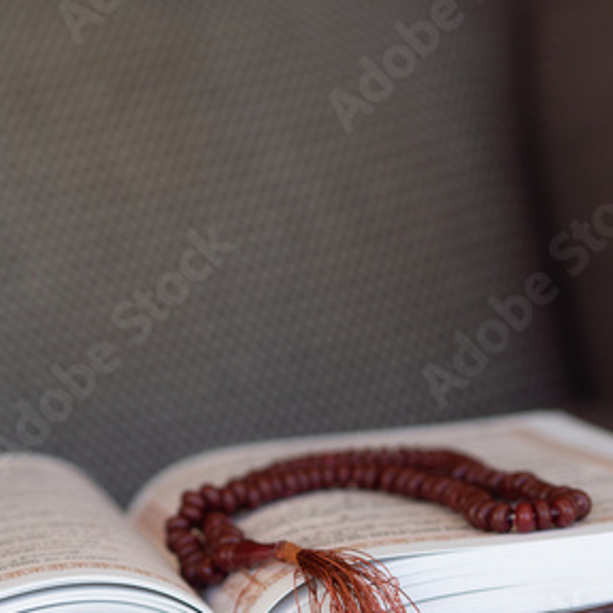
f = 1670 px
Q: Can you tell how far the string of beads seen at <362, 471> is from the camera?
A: 554mm
